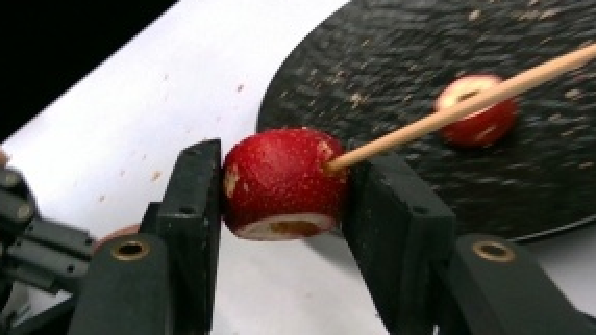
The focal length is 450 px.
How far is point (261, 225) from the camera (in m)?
0.095
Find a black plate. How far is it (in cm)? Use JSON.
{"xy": [497, 7], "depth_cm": 24.2}
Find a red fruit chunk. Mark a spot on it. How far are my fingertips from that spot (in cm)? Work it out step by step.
Where the fingertips would meet: pixel (283, 180), depth ≈ 11.2 cm
Red fruit chunk: pixel (282, 196), depth ≈ 9.1 cm
Ahead = object depth − fingertip depth = 9.1 − 11.2 = -2.1 cm
Right of the fingertips ≈ -0.2 cm
Down from the fingertips ≈ 0.2 cm
Distance = √(ahead² + right² + down²) = √((-2.1)² + (-0.2)² + 0.2²) = 2.1 cm
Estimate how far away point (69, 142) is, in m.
0.448
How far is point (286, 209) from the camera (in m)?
0.092
